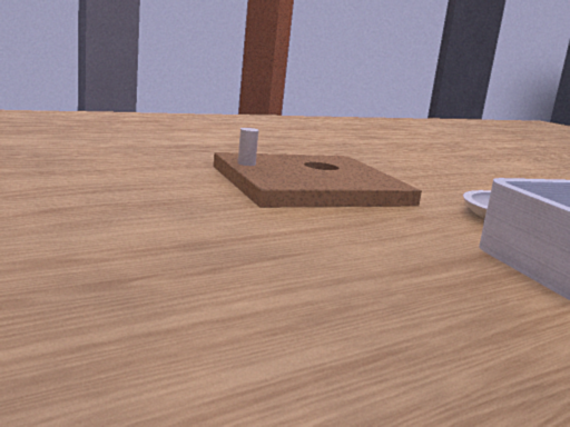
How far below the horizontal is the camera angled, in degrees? roughly 17°
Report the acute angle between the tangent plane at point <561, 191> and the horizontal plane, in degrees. roughly 90°
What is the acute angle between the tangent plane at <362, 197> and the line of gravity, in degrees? roughly 0°
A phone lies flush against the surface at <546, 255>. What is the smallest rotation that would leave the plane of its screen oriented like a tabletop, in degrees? roughly 90°
